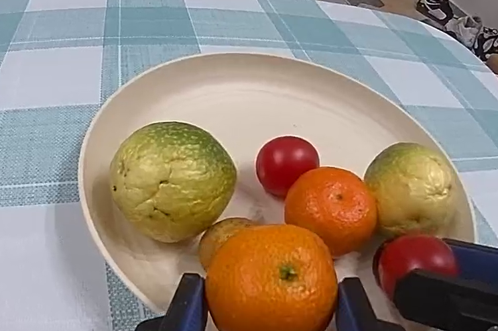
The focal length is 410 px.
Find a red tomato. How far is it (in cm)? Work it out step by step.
Pixel: (287, 165)
Edge pixels: (260, 183), (307, 141)
Size in the image = sqrt((307 - 260)^2 + (183 - 141)^2) = 63 px
Actual size: about 3.4 cm
Depth = focal length * actual size / size in the image = 410 * 3.4 / 63 = 22.1 cm
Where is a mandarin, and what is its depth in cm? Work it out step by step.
Pixel: (330, 208)
Edge pixels: (296, 180), (372, 236)
Size in the image = sqrt((372 - 296)^2 + (236 - 180)^2) = 94 px
Actual size: about 4.6 cm
Depth = focal length * actual size / size in the image = 410 * 4.6 / 94 = 20.1 cm
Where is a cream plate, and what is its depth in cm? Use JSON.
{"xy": [282, 92], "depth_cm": 29.2}
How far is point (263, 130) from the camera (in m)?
0.264
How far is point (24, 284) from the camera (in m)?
0.162
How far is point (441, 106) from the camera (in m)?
0.370
